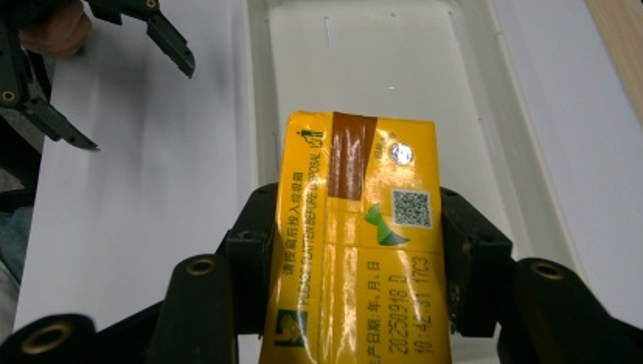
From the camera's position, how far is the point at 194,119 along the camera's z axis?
0.908 feet

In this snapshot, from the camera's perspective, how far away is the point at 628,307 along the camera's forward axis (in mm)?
241

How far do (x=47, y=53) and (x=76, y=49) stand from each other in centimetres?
2.0

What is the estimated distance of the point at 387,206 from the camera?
0.279 feet

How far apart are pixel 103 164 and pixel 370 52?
0.788ft

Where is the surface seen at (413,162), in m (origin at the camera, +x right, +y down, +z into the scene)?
(0.025, -0.005, 0.090)

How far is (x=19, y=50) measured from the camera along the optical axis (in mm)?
191

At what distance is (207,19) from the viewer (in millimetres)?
312

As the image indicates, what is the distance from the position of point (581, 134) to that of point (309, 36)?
0.248m

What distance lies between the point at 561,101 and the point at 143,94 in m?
0.360

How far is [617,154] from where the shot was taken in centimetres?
28.0

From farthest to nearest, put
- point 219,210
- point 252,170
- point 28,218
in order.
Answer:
point 28,218 → point 219,210 → point 252,170

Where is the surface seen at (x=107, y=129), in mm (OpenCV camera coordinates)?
(-173, -42, 270)

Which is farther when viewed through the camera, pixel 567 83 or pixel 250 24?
pixel 567 83

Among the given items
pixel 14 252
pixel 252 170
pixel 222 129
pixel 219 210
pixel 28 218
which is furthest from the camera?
pixel 28 218

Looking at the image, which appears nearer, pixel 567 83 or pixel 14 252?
pixel 567 83

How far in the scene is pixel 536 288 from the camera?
0.061 metres

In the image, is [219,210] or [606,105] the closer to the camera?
[219,210]

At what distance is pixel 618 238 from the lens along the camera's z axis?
0.257m

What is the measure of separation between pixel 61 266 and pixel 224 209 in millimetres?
119

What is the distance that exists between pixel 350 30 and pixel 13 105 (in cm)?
25.2

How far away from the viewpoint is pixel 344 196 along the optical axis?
86 millimetres

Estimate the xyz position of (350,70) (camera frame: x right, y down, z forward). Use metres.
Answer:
(0.025, -0.097, 0.294)
